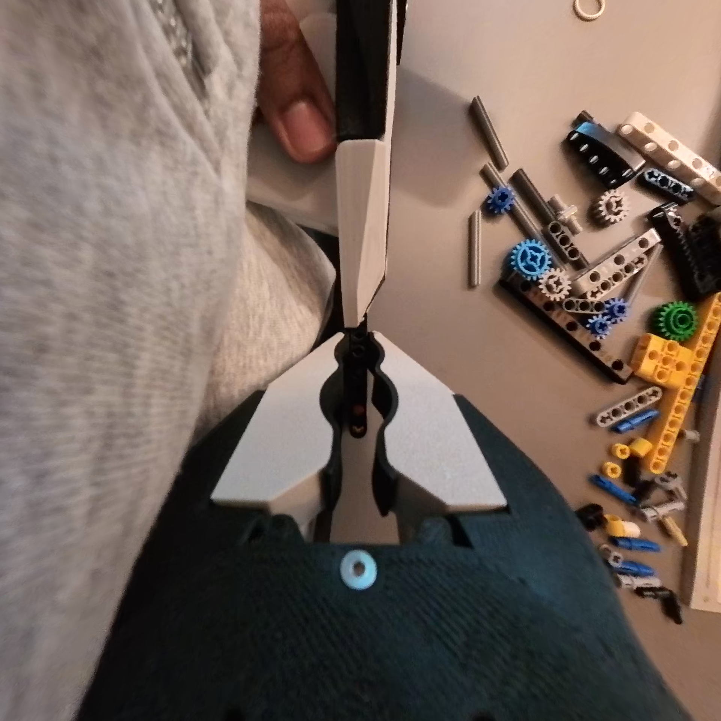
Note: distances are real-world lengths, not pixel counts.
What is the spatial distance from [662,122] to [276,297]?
23.4cm

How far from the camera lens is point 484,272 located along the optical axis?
0.539ft

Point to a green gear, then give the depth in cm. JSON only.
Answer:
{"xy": [677, 320], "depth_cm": 16.4}

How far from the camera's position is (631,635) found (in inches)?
1.82

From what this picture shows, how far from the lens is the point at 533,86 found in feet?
0.543

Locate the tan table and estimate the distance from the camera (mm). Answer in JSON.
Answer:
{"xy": [468, 58], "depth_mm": 164}

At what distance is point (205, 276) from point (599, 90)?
0.234 metres

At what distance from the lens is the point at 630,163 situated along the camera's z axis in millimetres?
152

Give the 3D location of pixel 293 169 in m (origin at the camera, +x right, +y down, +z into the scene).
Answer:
(-0.023, -0.065, 0.103)

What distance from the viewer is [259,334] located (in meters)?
0.106

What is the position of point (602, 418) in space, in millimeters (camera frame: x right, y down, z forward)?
(132, 32, 165)

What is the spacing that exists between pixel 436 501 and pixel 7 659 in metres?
0.066

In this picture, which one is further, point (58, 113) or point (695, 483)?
point (695, 483)

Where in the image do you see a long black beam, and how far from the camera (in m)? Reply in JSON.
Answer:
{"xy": [566, 331], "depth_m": 0.159}

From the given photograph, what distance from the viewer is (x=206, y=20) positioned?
0.202ft

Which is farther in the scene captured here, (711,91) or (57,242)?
(711,91)

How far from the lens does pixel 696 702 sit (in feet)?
0.548

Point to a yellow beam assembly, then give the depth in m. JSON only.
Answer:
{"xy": [687, 390], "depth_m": 0.161}

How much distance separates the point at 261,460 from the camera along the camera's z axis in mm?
72

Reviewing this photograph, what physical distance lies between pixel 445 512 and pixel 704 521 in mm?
202

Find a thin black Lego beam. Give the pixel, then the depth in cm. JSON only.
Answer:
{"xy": [357, 390], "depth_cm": 13.2}

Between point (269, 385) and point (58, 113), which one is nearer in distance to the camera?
point (58, 113)
